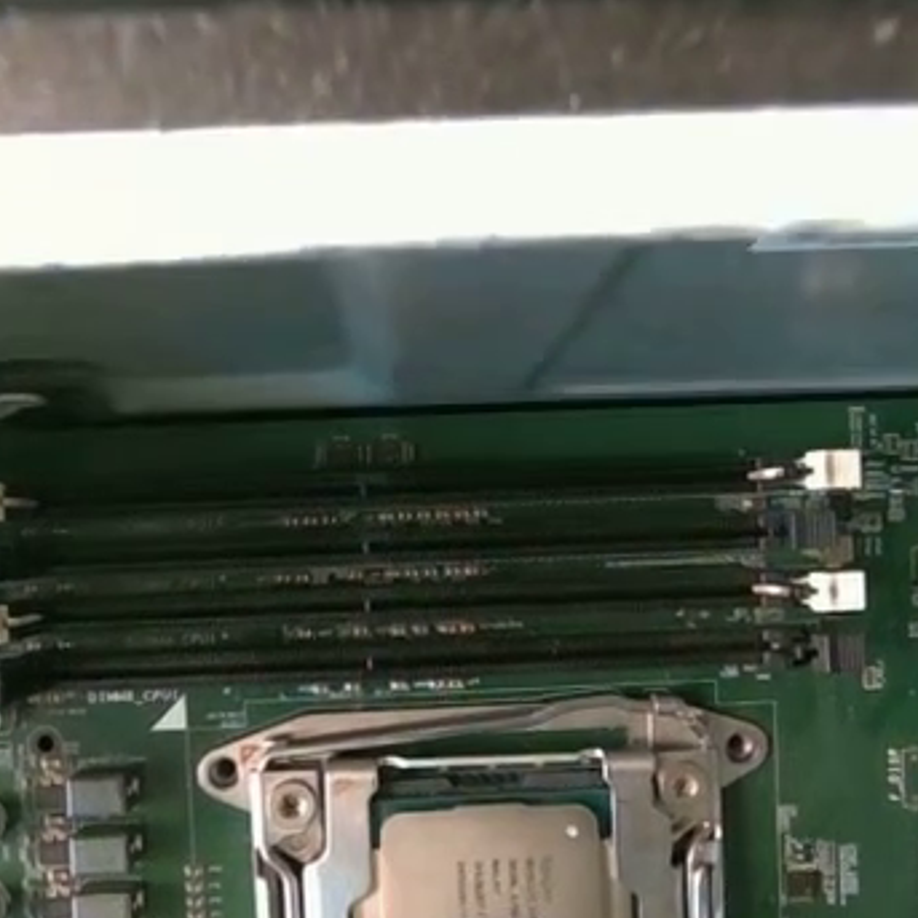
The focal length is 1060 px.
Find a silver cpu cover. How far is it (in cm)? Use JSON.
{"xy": [397, 828], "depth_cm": 18.4}
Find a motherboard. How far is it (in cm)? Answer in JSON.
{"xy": [52, 766], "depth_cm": 19.0}
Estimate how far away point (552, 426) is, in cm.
19.1
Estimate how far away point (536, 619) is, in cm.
19.0
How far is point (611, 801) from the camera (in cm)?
18.6
